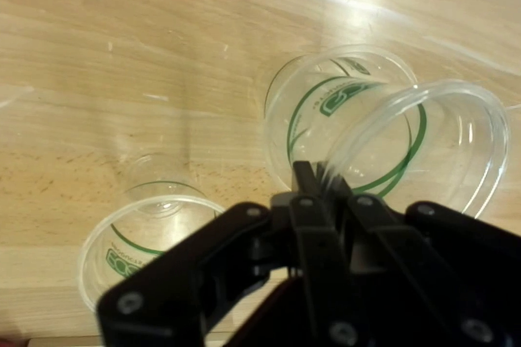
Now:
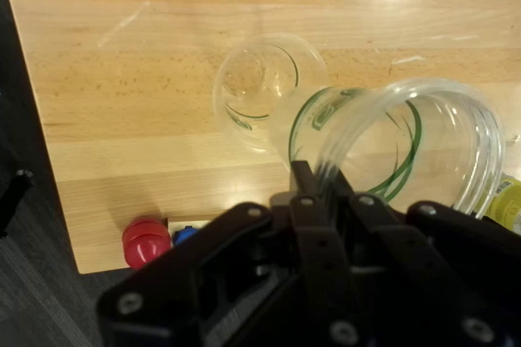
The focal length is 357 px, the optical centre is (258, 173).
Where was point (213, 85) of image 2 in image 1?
[113, 193]
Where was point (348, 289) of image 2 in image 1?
on the gripper
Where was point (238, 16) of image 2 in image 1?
[158, 120]
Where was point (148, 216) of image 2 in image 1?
[2, 336]
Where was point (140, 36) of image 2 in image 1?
[13, 126]
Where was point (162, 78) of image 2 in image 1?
[41, 179]
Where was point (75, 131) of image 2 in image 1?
out of view
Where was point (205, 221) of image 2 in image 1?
[82, 346]
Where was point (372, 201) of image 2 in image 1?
on the gripper
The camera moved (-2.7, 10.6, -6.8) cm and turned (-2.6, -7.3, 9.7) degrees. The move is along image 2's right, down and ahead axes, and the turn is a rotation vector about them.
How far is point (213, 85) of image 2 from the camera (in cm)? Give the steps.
In image 1: (113, 193)
Lens distortion: small
Corrected for the turn = (113, 193) rotated by (2.6, 7.3, -9.7) degrees = (168, 196)
Parallax in y = 196 - 85 = 111 px
Pixels from centre = 196 - 173 = 23 px
Depth = (focal length × move down - pixels from centre × move ahead) / parallax = (357 × 10.6 - 23 × (-6.8)) / 111 = (3784.2 - (-156.4)) / 111 = 3940.6 / 111 = 35.5 cm
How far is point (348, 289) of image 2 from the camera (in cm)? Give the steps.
In image 1: it moves with the camera, so can't triangulate
Estimated depth ≈ 7.8 cm
